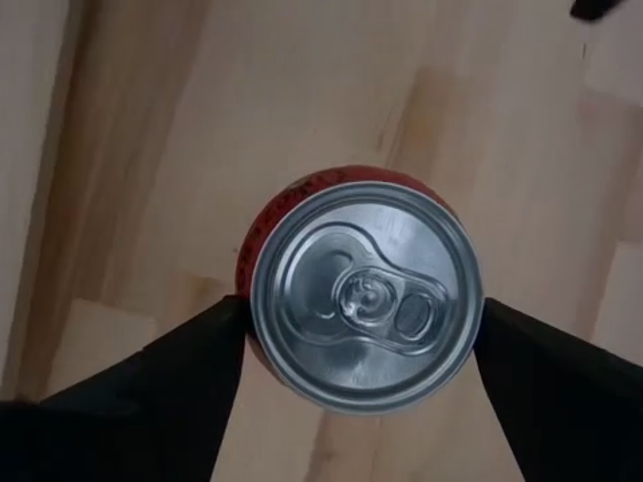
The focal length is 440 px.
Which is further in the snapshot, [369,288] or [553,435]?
[369,288]

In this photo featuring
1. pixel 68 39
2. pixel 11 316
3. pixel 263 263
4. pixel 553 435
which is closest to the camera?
pixel 553 435

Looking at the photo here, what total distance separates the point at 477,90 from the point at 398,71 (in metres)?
0.04

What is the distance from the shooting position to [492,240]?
0.752 feet

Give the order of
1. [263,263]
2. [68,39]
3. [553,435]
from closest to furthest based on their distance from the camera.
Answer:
[553,435], [263,263], [68,39]

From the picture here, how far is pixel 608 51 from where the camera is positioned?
23.4 cm

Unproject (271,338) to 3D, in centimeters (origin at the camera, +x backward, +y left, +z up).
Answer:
(-9.5, 1.1, -2.1)

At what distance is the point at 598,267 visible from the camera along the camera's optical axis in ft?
0.78

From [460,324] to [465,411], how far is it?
0.519 ft

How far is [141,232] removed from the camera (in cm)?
20.4

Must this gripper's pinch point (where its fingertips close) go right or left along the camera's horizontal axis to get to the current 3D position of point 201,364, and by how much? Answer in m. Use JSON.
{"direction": "left", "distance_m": 0.031}

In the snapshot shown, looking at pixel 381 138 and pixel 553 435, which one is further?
pixel 381 138

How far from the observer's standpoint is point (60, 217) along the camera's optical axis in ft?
0.65

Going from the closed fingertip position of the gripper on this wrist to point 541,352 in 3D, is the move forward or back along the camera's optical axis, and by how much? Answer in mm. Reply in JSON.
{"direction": "back", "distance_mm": 33}

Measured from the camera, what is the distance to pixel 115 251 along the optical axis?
203 mm

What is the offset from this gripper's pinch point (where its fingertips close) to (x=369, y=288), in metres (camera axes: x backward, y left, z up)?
(0.013, 0.000, 0.010)

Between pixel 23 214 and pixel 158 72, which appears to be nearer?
pixel 23 214

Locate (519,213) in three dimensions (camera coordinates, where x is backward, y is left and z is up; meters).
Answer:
(-0.231, -0.105, 0.015)

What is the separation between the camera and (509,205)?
0.754 feet

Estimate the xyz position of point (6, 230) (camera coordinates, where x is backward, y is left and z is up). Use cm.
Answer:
(-15.4, 11.3, 0.4)

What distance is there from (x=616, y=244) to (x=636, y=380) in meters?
0.21

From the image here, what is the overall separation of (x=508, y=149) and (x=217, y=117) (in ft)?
0.49

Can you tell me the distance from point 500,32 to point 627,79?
7.8 cm

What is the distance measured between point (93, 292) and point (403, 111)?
174mm

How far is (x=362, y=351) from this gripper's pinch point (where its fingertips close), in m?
0.01

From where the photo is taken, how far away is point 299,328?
0.10 meters

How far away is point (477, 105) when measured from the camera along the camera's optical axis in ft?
0.74
